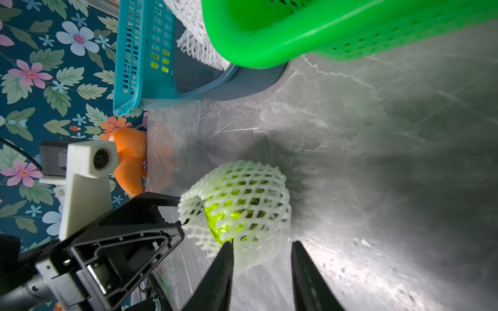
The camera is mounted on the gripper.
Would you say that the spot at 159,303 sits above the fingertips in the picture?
no
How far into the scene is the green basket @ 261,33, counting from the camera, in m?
0.077
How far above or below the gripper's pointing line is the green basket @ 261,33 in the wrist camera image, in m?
up by 0.097
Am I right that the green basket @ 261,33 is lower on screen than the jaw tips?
no
